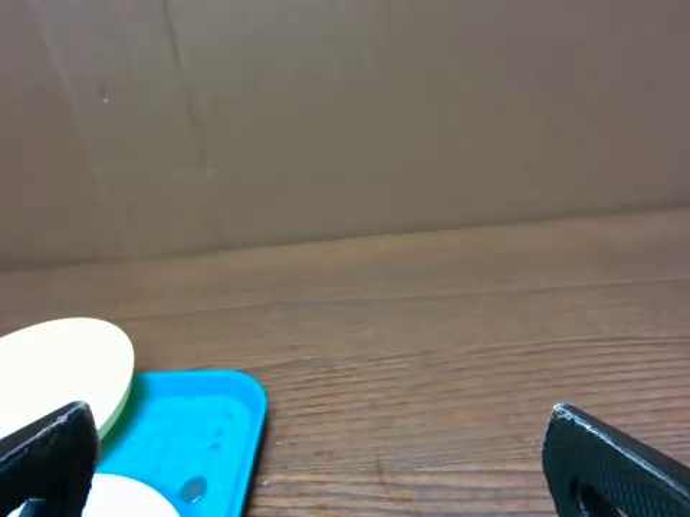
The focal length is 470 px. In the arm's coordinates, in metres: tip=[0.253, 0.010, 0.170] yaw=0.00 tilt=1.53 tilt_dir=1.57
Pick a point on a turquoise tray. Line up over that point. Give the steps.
Turquoise tray: at (207, 417)
Where the gripper would land: below the picture
Error right in the picture ≈ -0.110 m
Error up in the picture ≈ 0.195 m
Picture right, in the arm's axes = (cos(yaw), sin(yaw)) = (cos(0.00), sin(0.00)) = (1.000, 0.000)
Picture up, in the arm's axes = (-sin(yaw), cos(yaw)) = (0.000, 1.000)
Move = error right × picture right + error up × picture up = -0.110 × (1.000, 0.000) + 0.195 × (0.000, 1.000) = (-0.110, 0.195) m
Goal = tip + move = (0.253, 0.010) + (-0.110, 0.195) = (0.143, 0.205) m
Length of the move = √((-0.110)² + 0.195²) = 0.224 m
Lined up before moving (within 0.02 m)? 0.224 ≥ 0.02, so no
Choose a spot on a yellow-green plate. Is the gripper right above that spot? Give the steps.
Yellow-green plate: at (6, 381)
Where the gripper would land: below the picture
Error right in the picture ≈ -0.299 m
Error up in the picture ≈ 0.244 m
Picture right, in the arm's axes = (cos(yaw), sin(yaw)) = (cos(0.00), sin(0.00)) = (1.000, 0.000)
Picture up, in the arm's axes = (-sin(yaw), cos(yaw)) = (0.000, 1.000)
Move = error right × picture right + error up × picture up = -0.299 × (1.000, 0.000) + 0.244 × (0.000, 1.000) = (-0.299, 0.244) m
Goal = tip + move = (0.253, 0.010) + (-0.299, 0.244) = (-0.046, 0.254) m
Length of the move = √((-0.299)² + 0.244²) = 0.386 m
Lined up (within 0.02 m)? 0.386 ≥ 0.02, so no
